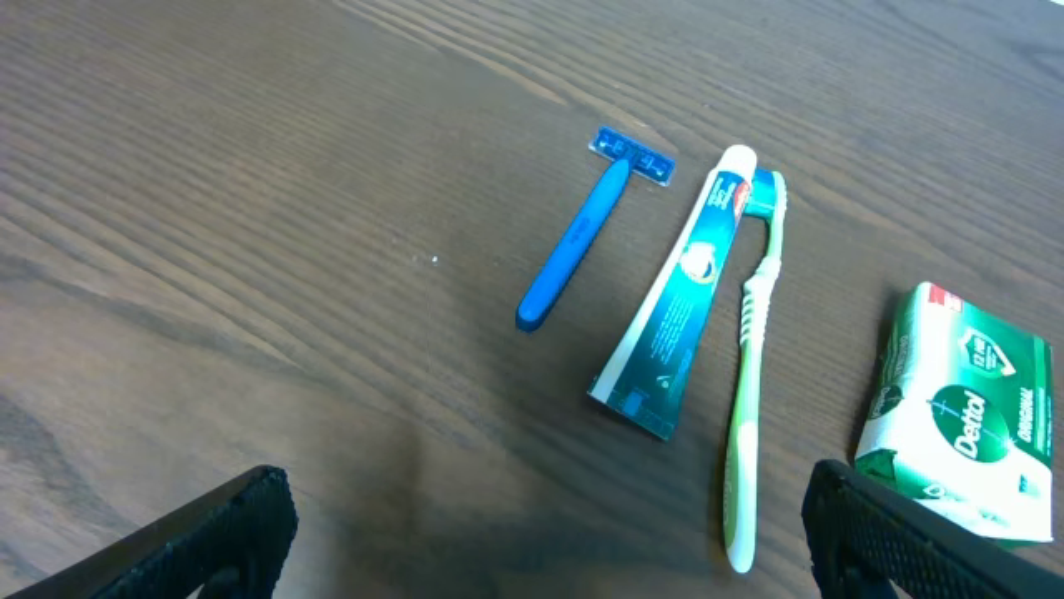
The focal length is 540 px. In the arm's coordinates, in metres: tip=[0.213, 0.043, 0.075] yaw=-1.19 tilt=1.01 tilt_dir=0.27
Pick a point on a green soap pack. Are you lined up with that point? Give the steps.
Green soap pack: at (955, 446)
Where the gripper would land if lowered vertically: (484, 551)
Gap right in the image: about 0.155 m
Gap up in the image: about 0.033 m
Image right, in the arm's axes = (cos(yaw), sin(yaw)) = (cos(-1.19), sin(-1.19)) = (0.372, -0.928)
Image up, in the arm's axes = (-sin(yaw), cos(yaw)) = (0.928, 0.372)
Move = gap right * image right + gap up * image up = 0.155 * (0.372, -0.928) + 0.033 * (0.928, 0.372) = (0.088, -0.132) m
Goal = tip + move = (0.213, 0.043) + (0.088, -0.132) = (0.301, -0.089) m
Distance to move = sqrt(0.088^2 + (-0.132)^2) = 0.159 m
Lined up (within 0.02 m)? 0.159 >= 0.02, so no
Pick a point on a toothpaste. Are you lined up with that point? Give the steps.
Toothpaste: at (640, 383)
Where the gripper would land if lowered vertically: (484, 551)
Gap right in the image: about 0.053 m
Gap up in the image: about 0.057 m
Image right, in the arm's axes = (cos(yaw), sin(yaw)) = (cos(-1.19), sin(-1.19)) = (0.372, -0.928)
Image up, in the arm's axes = (-sin(yaw), cos(yaw)) = (0.928, 0.372)
Move = gap right * image right + gap up * image up = 0.053 * (0.372, -0.928) + 0.057 * (0.928, 0.372) = (0.073, -0.028) m
Goal = tip + move = (0.213, 0.043) + (0.073, -0.028) = (0.286, 0.015) m
Distance to move = sqrt(0.073^2 + (-0.028)^2) = 0.078 m
Lined up (within 0.02 m)? 0.078 >= 0.02, so no
